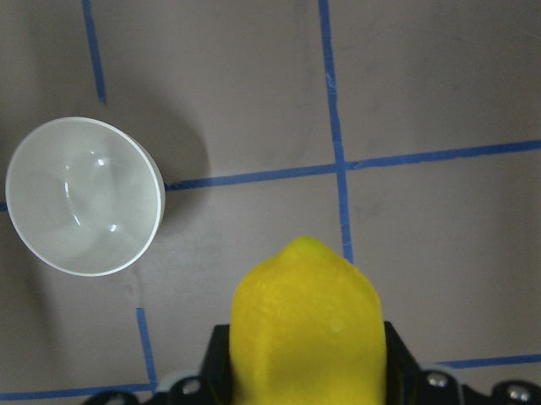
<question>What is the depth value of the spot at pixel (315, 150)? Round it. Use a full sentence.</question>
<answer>The distance between the camera and the spot at pixel (315, 150) comes out to 42 cm.</answer>
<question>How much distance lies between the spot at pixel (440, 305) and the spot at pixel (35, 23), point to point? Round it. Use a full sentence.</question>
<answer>Taking depth into account, the spot at pixel (440, 305) and the spot at pixel (35, 23) are 54 cm apart.</answer>
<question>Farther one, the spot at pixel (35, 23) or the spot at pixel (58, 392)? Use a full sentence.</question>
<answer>In this photo, of the spot at pixel (35, 23) and the spot at pixel (58, 392), the more distant one is the spot at pixel (58, 392).</answer>
